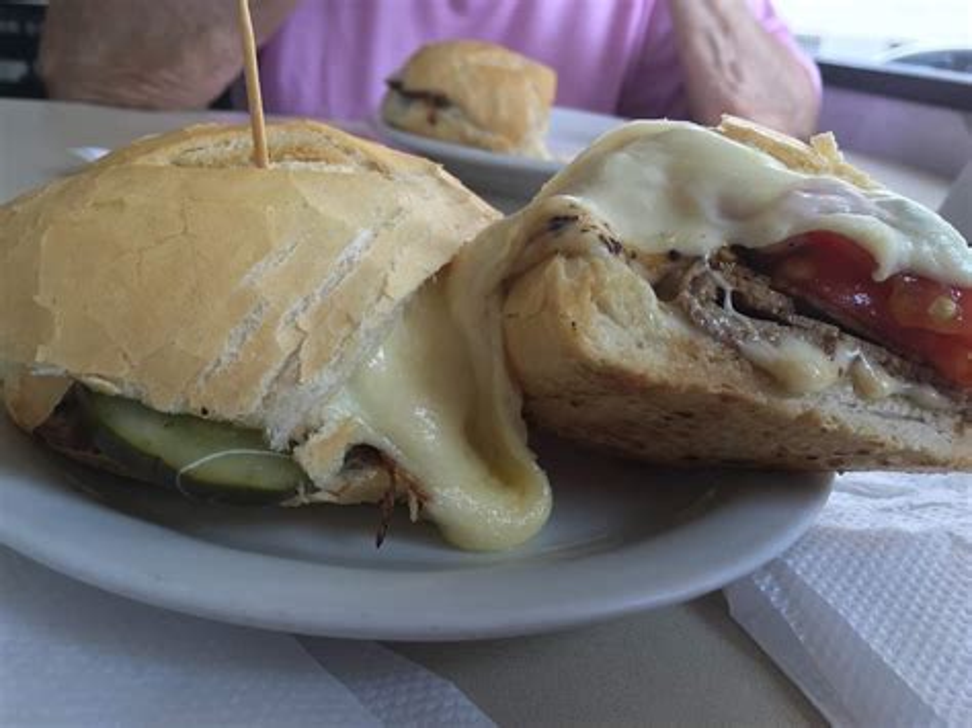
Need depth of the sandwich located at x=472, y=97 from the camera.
The sandwich located at x=472, y=97 appears at a camera distance of 1116 mm.

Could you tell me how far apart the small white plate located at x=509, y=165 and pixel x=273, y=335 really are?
Taking depth into account, the small white plate located at x=509, y=165 and pixel x=273, y=335 are 399 mm apart.

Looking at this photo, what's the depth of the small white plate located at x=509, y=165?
The small white plate located at x=509, y=165 appears at a camera distance of 962 mm.

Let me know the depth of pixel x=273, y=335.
Pixel x=273, y=335 appears at a camera distance of 591 mm.

